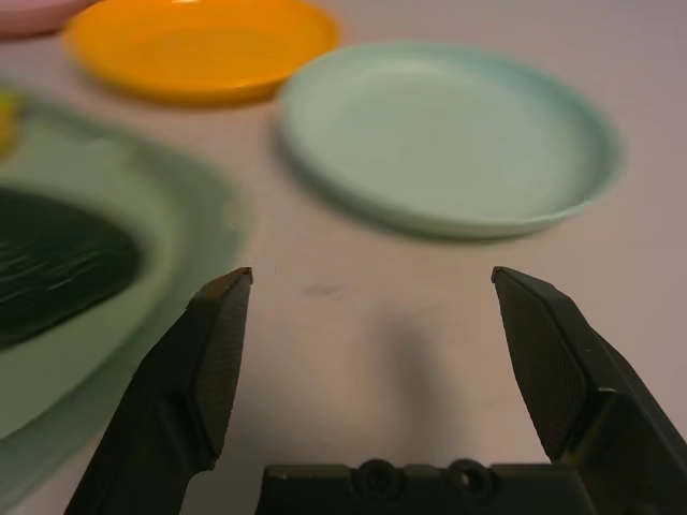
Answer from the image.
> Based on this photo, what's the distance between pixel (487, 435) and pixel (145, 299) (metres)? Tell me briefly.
0.143 meters
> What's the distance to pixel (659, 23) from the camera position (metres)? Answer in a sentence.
I'd say 0.395 meters.
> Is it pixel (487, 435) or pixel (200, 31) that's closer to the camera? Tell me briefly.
Pixel (487, 435), I think.
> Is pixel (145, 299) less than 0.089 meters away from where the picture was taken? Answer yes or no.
no
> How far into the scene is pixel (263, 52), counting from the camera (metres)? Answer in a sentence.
Its depth is about 0.316 meters.
